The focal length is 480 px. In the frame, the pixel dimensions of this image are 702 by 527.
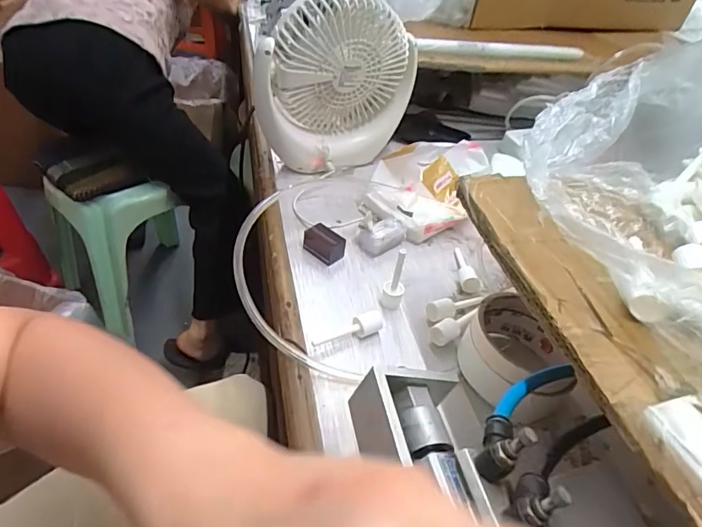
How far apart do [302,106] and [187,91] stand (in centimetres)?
150.1

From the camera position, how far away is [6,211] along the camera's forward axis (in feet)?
3.738

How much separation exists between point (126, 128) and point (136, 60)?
0.191 meters

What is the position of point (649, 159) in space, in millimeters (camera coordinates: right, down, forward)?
(312, -109, 498)

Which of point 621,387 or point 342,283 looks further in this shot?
point 342,283

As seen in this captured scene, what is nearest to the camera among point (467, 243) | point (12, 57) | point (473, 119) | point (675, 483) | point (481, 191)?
point (675, 483)

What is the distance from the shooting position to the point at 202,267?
1.093 m

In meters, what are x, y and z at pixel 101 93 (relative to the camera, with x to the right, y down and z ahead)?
(-0.528, -0.361, 0.975)

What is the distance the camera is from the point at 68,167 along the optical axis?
0.988m

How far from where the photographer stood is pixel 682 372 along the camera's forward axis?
241 mm

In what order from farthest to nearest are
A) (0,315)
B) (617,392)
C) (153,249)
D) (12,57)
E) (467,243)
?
1. (153,249)
2. (12,57)
3. (467,243)
4. (0,315)
5. (617,392)

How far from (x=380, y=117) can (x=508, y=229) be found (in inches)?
13.32

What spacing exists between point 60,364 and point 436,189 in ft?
1.369

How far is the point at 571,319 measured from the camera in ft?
0.865

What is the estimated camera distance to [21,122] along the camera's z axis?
140.8 cm

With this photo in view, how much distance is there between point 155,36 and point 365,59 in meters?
0.625

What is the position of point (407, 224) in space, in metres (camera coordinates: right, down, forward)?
(0.060, -0.043, 0.512)

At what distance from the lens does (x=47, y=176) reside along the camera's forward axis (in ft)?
3.232

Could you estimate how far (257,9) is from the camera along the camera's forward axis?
1.172 m

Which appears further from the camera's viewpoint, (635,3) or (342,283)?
(635,3)

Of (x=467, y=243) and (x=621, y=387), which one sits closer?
(x=621, y=387)

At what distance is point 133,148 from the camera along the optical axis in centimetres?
105.5

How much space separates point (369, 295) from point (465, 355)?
0.102 metres
